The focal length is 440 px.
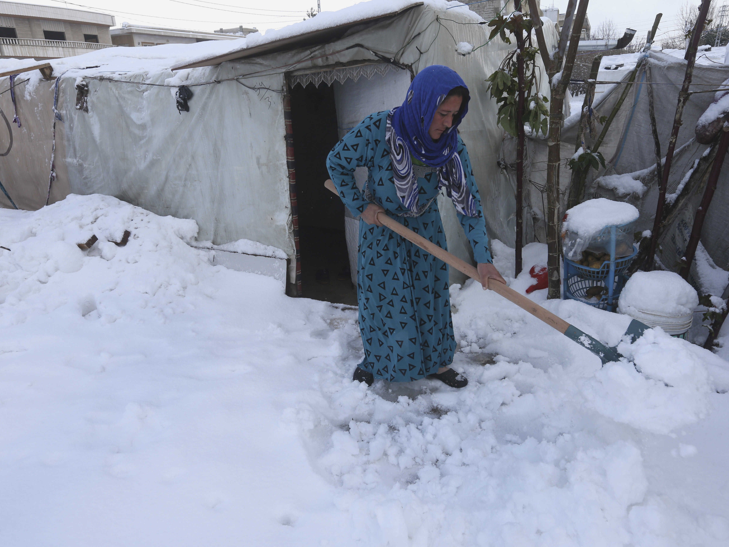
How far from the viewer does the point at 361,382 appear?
2727 millimetres

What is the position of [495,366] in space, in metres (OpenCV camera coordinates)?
(0.83, 0.59, 2.80)

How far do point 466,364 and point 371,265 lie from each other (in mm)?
1066

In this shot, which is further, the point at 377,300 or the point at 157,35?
the point at 157,35

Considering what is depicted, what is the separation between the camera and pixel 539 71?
491 cm

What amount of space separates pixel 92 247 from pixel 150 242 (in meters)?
0.55

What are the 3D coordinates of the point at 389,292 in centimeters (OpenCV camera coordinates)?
(14, 10, 243)

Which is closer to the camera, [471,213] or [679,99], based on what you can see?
[471,213]

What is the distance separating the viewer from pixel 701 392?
184 cm

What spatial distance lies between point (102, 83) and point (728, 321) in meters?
6.42

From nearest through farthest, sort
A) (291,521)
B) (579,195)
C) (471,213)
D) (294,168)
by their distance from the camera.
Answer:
(291,521) → (471,213) → (579,195) → (294,168)

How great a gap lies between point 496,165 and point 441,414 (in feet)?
8.94

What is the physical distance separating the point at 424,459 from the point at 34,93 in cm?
648

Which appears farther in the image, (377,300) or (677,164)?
(677,164)

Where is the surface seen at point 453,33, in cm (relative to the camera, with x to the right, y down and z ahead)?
(69, -187, 342)

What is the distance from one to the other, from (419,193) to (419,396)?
3.92ft

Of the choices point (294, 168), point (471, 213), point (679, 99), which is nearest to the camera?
point (471, 213)

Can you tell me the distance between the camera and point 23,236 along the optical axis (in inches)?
169

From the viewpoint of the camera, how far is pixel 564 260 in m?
3.34

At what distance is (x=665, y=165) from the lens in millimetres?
3082

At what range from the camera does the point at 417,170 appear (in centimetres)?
219

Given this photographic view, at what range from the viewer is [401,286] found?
7.91 feet

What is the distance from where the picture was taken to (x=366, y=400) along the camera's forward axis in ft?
8.43
